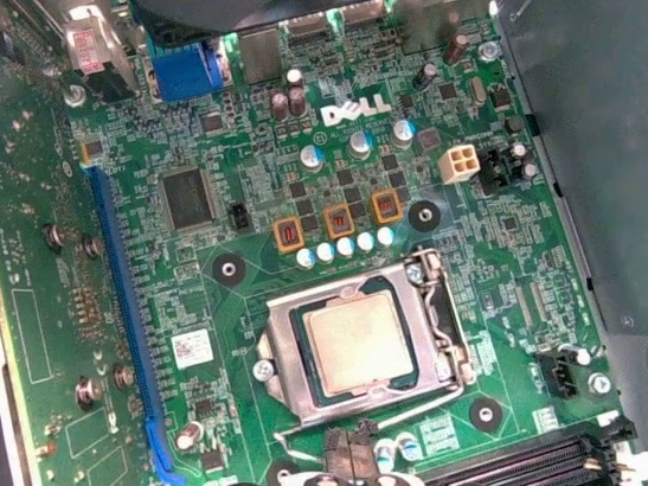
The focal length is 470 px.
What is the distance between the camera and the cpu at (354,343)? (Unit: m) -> 0.162
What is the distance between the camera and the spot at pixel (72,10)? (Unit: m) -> 0.151
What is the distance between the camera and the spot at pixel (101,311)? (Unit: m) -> 0.139
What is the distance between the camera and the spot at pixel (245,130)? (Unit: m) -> 0.177
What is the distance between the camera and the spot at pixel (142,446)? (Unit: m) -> 0.142
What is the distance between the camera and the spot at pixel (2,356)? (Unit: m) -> 0.094
